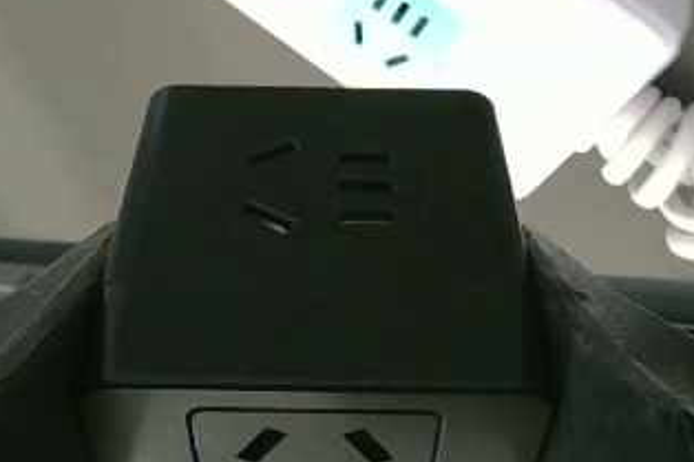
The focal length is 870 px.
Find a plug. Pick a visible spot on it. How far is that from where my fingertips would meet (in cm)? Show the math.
Where the fingertips would meet: at (323, 240), depth ~ 14.9 cm
Plug: at (317, 412), depth ~ 10.5 cm
Forward = object depth - fingertip depth = 10.5 - 14.9 = -4.4 cm
Right of the fingertips ~ 0.0 cm
Down from the fingertips ~ 1.5 cm
Distance = sqrt(forward**2 + right**2 + down**2) = sqrt((-4.4)**2 + 0.0**2 + 1.5**2) = 4.6 cm
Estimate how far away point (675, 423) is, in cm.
7.1
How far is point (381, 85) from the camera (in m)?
0.253
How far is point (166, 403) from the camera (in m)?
0.104
